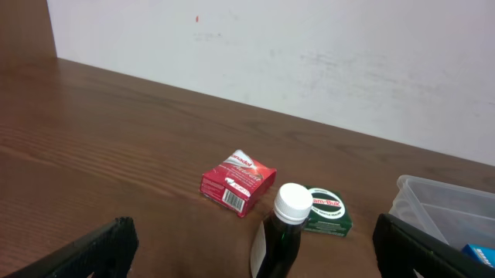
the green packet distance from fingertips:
25 centimeters.
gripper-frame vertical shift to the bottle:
10 centimeters down.
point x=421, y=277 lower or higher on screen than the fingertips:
Lower.
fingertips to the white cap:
12 centimeters.
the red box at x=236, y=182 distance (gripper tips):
22 centimeters.
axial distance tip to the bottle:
8 centimeters.
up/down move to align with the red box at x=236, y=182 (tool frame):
12 centimeters down.
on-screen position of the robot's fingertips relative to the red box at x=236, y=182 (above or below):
Below.
